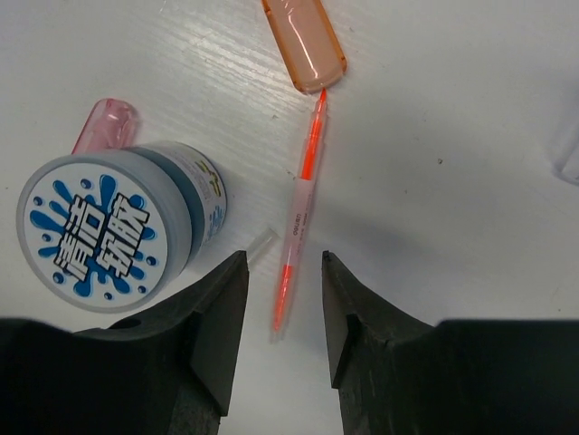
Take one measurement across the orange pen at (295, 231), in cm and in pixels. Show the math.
Real span ≈ 14.1 cm
Opposite edges: (275, 332), (325, 89)
Span in pixels = √((325 - 275)² + (332 - 89)²) = 248 px
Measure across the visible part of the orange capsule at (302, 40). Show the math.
Real span ≈ 2.6 cm
Opposite edges: (279, 50), (332, 28)
Span in pixels = √((332 - 279)² + (50 - 28)²) = 57 px
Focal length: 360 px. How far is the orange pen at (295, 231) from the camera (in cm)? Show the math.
Depth = focal length × real span / span in pixels = 360 × 14.1 / 248 = 20.5 cm
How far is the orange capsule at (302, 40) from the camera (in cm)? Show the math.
Depth = focal length × real span / span in pixels = 360 × 2.6 / 57 = 16.4 cm
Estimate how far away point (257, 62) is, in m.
0.177
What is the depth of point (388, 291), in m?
0.203
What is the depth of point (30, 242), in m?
0.137
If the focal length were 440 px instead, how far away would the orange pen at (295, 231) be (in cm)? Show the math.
Depth = focal length × real span / span in pixels = 440 × 14.1 / 248 = 25.0 cm
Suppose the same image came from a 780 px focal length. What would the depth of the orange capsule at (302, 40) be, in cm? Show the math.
Depth = focal length × real span / span in pixels = 780 × 2.6 / 57 = 35.6 cm
